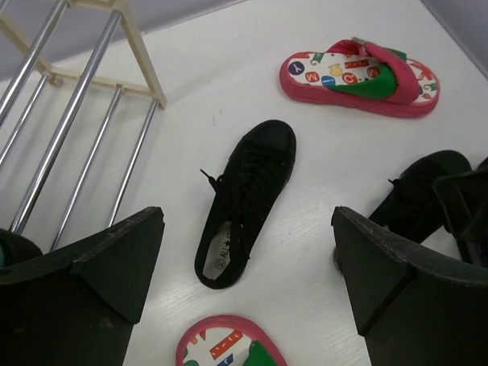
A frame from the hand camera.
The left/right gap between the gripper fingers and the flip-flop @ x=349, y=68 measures 15 centimeters right.
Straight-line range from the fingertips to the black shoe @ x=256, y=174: 26 centimeters.
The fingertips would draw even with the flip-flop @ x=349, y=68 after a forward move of 37 centimeters.
